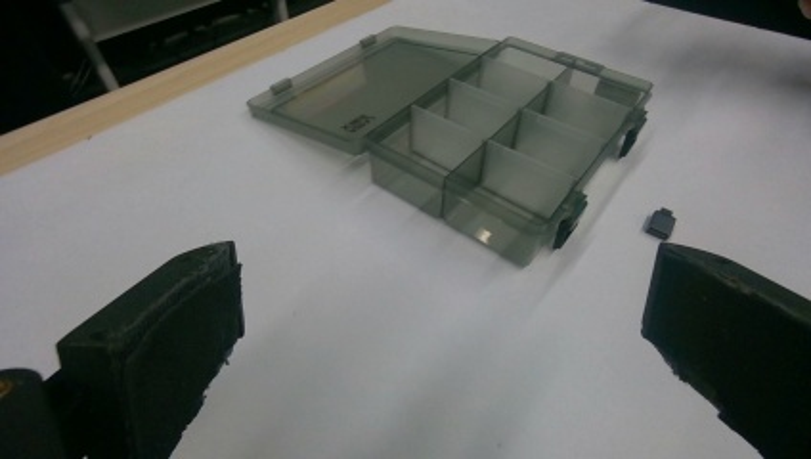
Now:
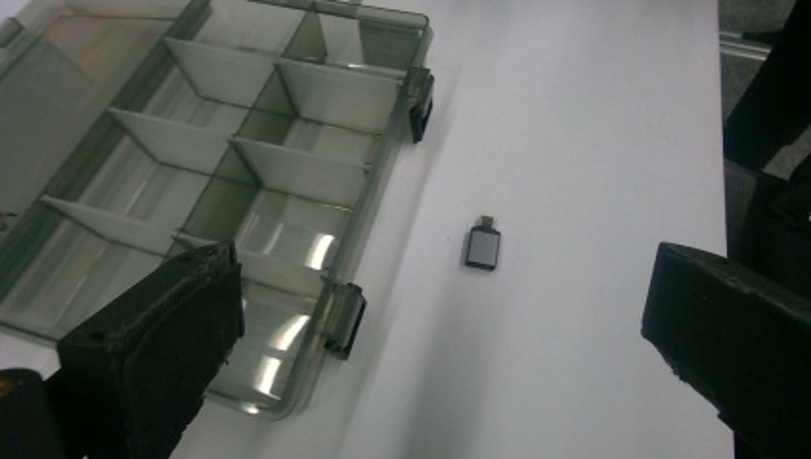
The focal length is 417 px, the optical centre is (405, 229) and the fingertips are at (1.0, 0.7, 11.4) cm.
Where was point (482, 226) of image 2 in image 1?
[663, 212]
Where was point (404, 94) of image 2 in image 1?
[628, 120]
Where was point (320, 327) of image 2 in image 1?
[567, 205]
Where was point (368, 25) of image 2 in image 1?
[605, 83]
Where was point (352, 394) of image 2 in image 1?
[556, 272]
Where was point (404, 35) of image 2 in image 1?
[629, 93]
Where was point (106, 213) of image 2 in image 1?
[444, 120]
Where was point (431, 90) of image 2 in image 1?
[643, 125]
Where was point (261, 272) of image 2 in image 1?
[516, 180]
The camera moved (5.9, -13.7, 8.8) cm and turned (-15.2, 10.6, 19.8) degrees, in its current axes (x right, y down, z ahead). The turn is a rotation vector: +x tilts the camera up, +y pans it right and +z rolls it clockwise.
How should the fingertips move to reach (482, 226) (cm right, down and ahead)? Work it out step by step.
In image 1: (663, 212)
Lens distortion: small
With the camera's turn undone = (663, 212) rotated by (15.2, -10.6, -19.8) degrees = (543, 32)
Shift in y = 32 - 226 = -194 px
Pixels from centre = 32 - 229 = -197 px
Depth = (focal length * move down - pixels from centre * move ahead) / shift = (417 * (-13.7) - (-197) * 8.8) / (-194) = (-5712.9 - (-1733.6)) / (-194) = -3979.3 / (-194) = 20.5 cm
Right of the camera = (x - centre x) * depth / focal length = (482 - 405) * 20.5 / 417 = 3.8 cm
Down from the camera = (y - centre y) * depth / focal length = (226 - 229) * 20.5 / 417 = -0.1 cm
From the fingertips = (right, down, depth) - fingertips = (3.8, -0.1, 20.5) - (1.0, 0.7, 11.4) = (2.8, -0.8, 9.1) cm
Would closing now pinch that exact spot? no
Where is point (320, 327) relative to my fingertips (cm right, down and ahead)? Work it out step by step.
In image 1: (567, 205)
Lens distortion: small
With the camera's turn undone = (567, 205) rotated by (15.2, -10.6, -19.8) degrees = (455, 53)
Shift in y = 53 - 327 = -274 px
Pixels from centre = 53 - 229 = -176 px
Depth = (focal length * move down - pixels from centre * move ahead) / shift = (417 * (-13.7) - (-176) * 8.8) / (-274) = (-5712.9 - (-1548.8)) / (-274) = -4164.1 / (-274) = 15.2 cm
Right of the camera = (x - centre x) * depth / focal length = (320 - 405) * 15.2 / 417 = -3.1 cm
Down from the camera = (y - centre y) * depth / focal length = (327 - 229) * 15.2 / 417 = 3.6 cm
From the fingertips = (right, down, depth) - fingertips = (-3.1, 3.6, 15.2) - (1.0, 0.7, 11.4) = (-4.1, 2.9, 3.8) cm
Would closing now pinch that exact spot? no
